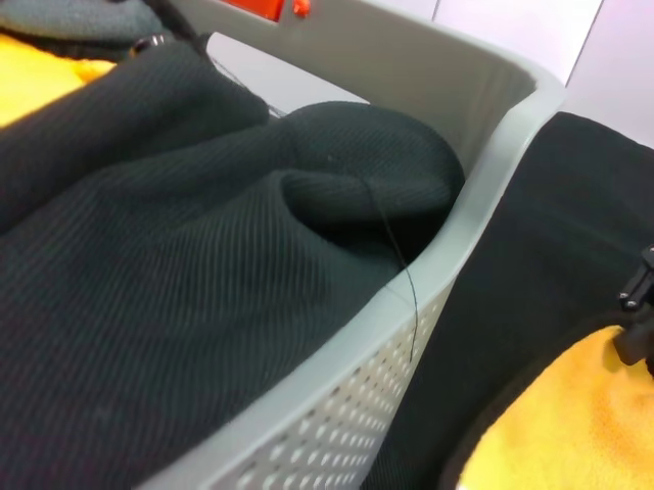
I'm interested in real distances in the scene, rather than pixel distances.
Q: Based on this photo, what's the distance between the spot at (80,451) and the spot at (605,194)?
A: 64.1cm
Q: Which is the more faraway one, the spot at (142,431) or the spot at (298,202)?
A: the spot at (298,202)
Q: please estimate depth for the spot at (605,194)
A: 63.5cm
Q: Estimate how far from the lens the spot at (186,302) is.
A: 11.0cm
